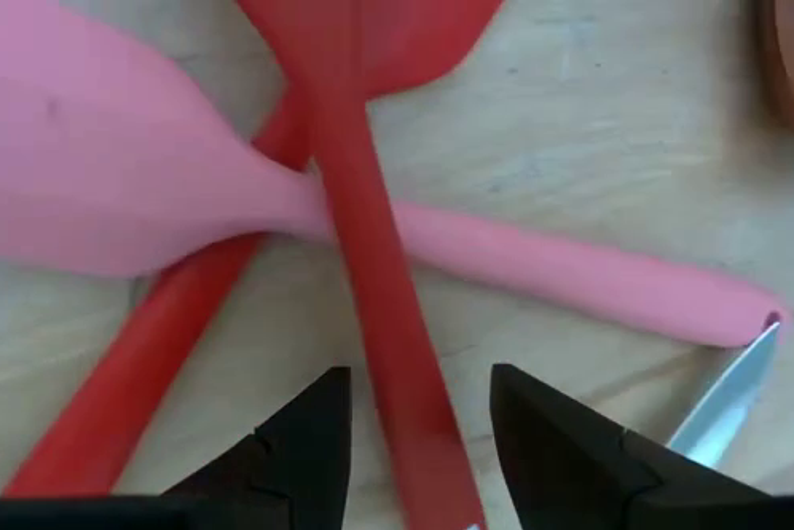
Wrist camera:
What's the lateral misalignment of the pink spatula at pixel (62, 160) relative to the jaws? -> Left by 5.6 centimetres
